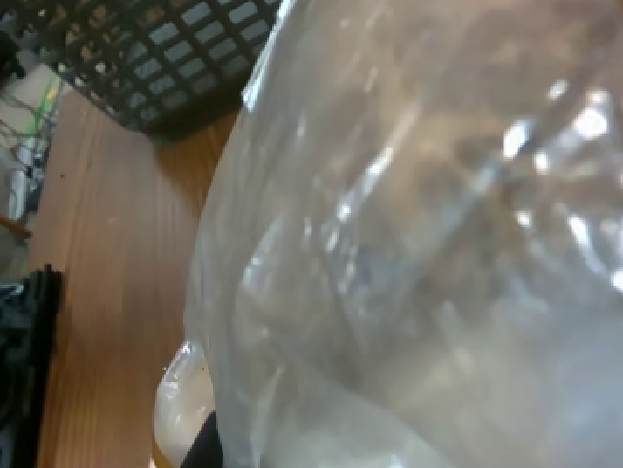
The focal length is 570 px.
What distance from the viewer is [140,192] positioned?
59.8 centimetres

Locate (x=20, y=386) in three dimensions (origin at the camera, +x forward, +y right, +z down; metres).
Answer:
(0.471, -0.252, 0.132)

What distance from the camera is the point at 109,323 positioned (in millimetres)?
498

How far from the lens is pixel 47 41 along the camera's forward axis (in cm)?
51.8

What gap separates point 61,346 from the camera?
1.666 ft

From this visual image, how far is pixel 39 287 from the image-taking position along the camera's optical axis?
550 millimetres

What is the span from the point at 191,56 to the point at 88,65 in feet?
0.335

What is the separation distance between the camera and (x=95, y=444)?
0.425m

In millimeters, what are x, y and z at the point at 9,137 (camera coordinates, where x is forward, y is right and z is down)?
(2970, -1646, -529)

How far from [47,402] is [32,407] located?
0.047ft

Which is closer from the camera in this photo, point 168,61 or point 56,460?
point 56,460

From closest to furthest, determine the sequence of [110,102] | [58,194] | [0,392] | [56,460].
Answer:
[56,460]
[0,392]
[110,102]
[58,194]

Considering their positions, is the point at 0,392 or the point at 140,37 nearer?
the point at 0,392

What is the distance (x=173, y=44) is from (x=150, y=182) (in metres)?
0.149

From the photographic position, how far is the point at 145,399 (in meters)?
0.430

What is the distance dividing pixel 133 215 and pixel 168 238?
7.1 cm

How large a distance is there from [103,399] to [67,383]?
0.052 metres

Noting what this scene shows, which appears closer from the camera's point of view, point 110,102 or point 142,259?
point 142,259

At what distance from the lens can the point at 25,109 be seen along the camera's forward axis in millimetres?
3102

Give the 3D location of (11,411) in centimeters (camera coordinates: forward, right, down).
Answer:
(45.8, -25.3, 14.9)

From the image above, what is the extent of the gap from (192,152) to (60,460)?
0.323m

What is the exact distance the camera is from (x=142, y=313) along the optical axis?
488mm

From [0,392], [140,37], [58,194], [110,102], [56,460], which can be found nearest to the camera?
[56,460]
